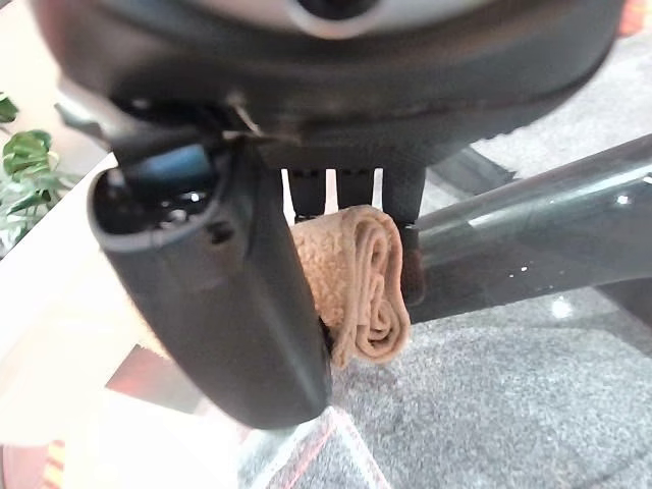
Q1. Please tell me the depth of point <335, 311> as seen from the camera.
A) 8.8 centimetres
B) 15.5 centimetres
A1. A)

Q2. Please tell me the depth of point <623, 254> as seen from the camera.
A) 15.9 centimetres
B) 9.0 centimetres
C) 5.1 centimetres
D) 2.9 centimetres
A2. A)

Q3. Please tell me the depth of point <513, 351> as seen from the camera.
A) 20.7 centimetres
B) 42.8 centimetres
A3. B)

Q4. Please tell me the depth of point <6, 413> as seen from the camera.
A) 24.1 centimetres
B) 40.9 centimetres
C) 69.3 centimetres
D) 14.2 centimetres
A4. A)

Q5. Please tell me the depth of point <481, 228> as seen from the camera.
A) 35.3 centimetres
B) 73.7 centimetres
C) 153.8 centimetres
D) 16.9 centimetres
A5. D)

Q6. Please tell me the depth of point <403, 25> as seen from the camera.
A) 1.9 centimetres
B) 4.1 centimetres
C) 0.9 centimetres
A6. B)

